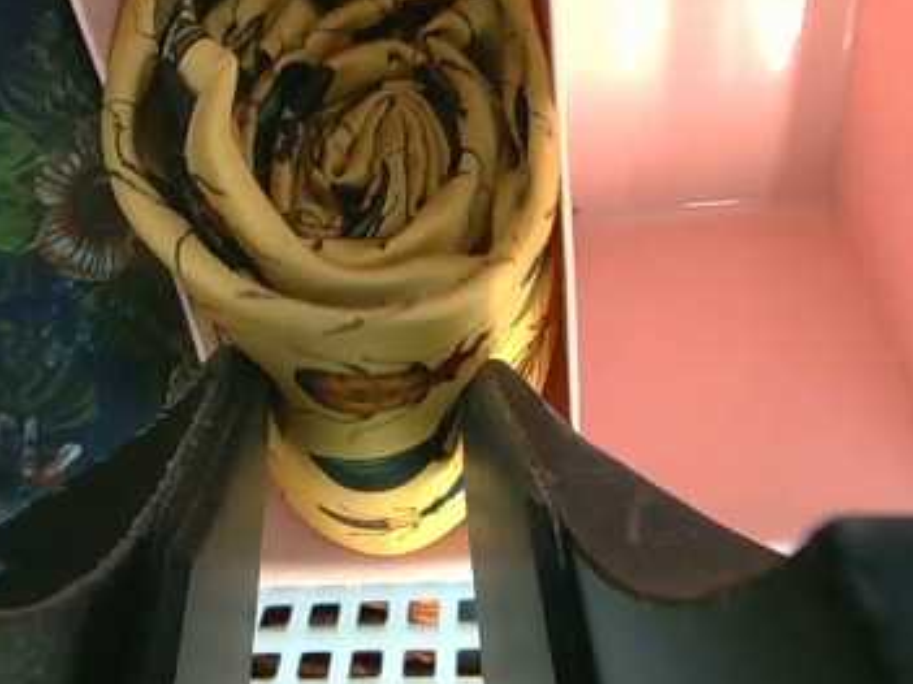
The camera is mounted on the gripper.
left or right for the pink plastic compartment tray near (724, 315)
right
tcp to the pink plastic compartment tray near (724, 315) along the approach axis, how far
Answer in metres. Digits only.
0.028
